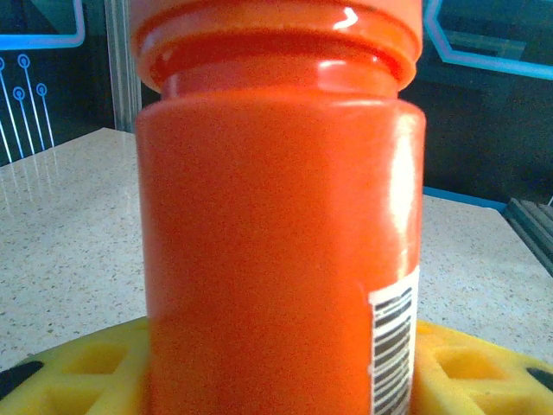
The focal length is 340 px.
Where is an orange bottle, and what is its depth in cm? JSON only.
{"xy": [281, 143], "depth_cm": 4.8}
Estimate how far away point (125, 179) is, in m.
0.457
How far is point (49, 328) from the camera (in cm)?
24.3
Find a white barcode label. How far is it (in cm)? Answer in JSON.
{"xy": [394, 302], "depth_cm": 5.5}
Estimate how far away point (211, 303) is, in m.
0.052
